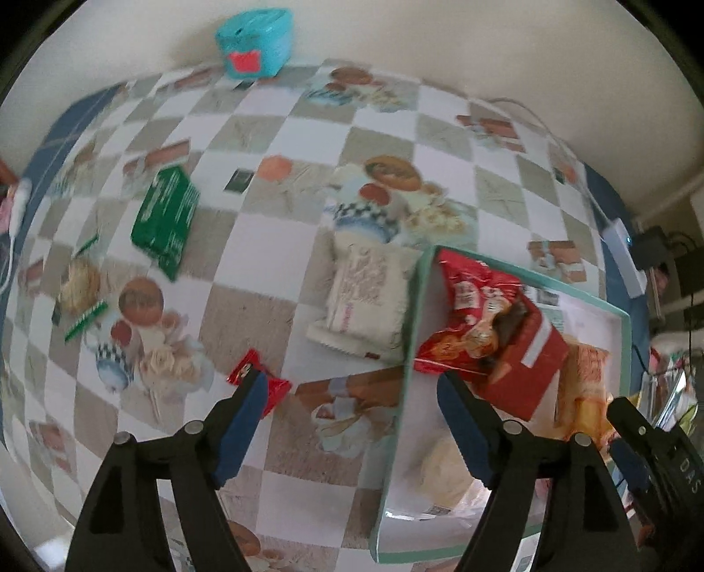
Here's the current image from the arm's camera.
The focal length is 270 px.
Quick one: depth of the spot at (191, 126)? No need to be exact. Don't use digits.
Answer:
Two hundred eleven millimetres
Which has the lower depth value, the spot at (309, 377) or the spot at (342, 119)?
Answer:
The spot at (309, 377)
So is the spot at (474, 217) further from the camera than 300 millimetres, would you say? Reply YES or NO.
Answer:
NO
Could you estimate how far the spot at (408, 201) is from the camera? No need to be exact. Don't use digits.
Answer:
Two hundred thirteen millimetres
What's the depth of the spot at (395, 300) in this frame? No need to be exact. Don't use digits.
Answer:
One hundred seventy-three millimetres
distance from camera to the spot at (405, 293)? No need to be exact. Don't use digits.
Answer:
One hundred seventy-six millimetres
